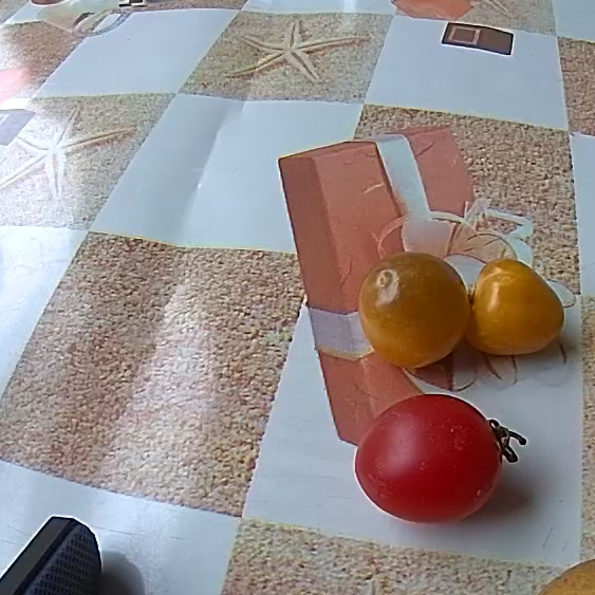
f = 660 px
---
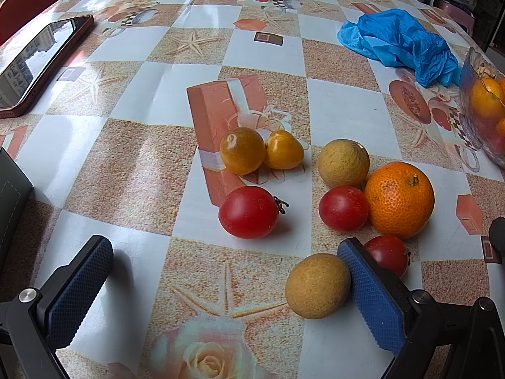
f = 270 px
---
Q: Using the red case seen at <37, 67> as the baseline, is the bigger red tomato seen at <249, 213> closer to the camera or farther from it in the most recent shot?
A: closer
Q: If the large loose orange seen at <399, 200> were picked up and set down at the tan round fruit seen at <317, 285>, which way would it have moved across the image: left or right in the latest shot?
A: left
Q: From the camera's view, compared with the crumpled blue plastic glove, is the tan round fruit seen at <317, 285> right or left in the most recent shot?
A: left
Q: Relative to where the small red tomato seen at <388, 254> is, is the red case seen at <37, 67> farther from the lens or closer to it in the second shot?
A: farther
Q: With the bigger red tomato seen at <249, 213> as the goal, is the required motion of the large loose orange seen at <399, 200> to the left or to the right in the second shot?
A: left
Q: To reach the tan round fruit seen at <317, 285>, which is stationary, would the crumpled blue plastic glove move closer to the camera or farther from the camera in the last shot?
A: closer
